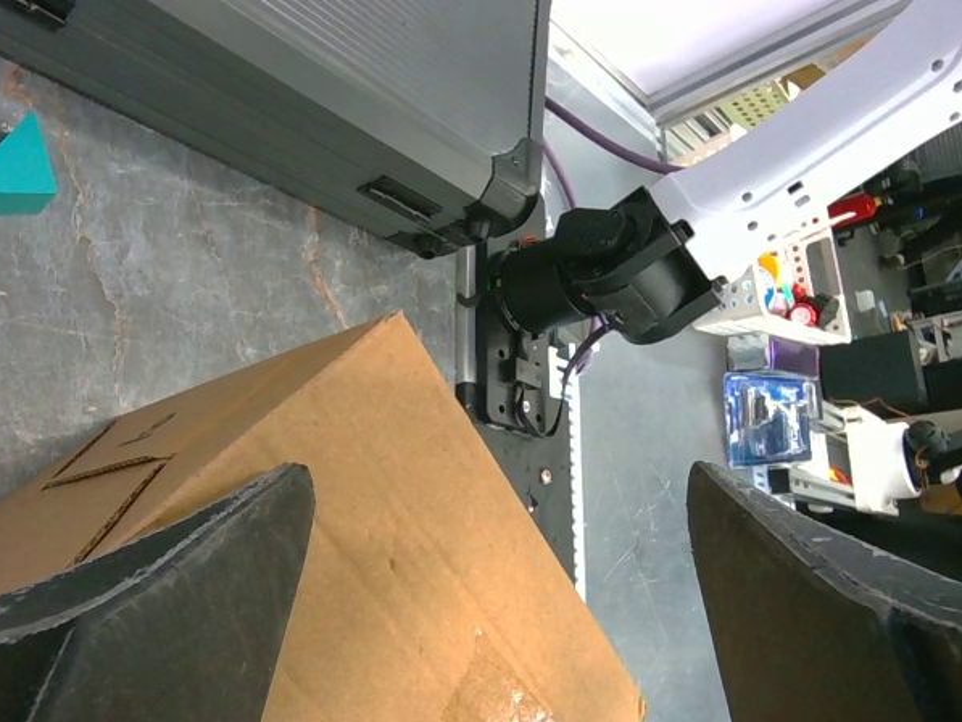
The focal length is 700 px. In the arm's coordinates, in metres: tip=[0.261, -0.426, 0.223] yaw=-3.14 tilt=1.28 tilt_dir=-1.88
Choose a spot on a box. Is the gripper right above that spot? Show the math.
Box: at (451, 672)
Spot straight below the gripper: (399, 489)
Offset right in the picture ≈ 0.018 m
Offset up in the picture ≈ -0.044 m
Picture right, in the arm's axes = (cos(yaw), sin(yaw)) = (cos(-3.14), sin(-3.14)) = (-1.000, -0.002)
Picture up, in the arm's axes = (-sin(yaw), cos(yaw)) = (0.002, -1.000)
Move = offset right × picture right + offset up × picture up = 0.018 × (-1.000, -0.002) + (-0.044) × (0.002, -1.000) = (-0.018, 0.044) m
New position = tip + move = (0.261, -0.426) + (-0.018, 0.044) = (0.243, -0.382) m
Length of the move = √((-0.018)² + 0.044²) = 0.048 m
Lined up (within 0.02 m)? 0.048 ≥ 0.02, so no
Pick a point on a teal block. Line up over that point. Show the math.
Teal block: at (7, 186)
Spot straight below the gripper: (399, 489)
Offset right in the picture ≈ -0.069 m
Offset up in the picture ≈ 0.125 m
Picture right, in the arm's axes = (cos(yaw), sin(yaw)) = (cos(-3.14), sin(-3.14)) = (-1.000, -0.002)
Picture up, in the arm's axes = (-sin(yaw), cos(yaw)) = (0.002, -1.000)
Move = offset right × picture right + offset up × picture up = -0.069 × (-1.000, -0.002) + 0.125 × (0.002, -1.000) = (0.069, -0.125) m
New position = tip + move = (0.261, -0.426) + (0.069, -0.125) = (0.330, -0.551) m
Length of the move = √(0.069² + (-0.125)²) = 0.143 m
Lined up already (within 0.02 m)? 0.143 ≥ 0.02, so no
